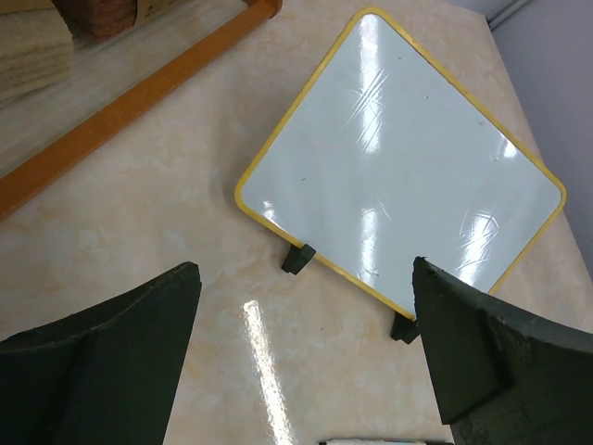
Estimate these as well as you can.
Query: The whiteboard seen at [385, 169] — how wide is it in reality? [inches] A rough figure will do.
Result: 8 in.
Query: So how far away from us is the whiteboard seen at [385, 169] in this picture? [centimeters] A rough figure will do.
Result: 34 cm.
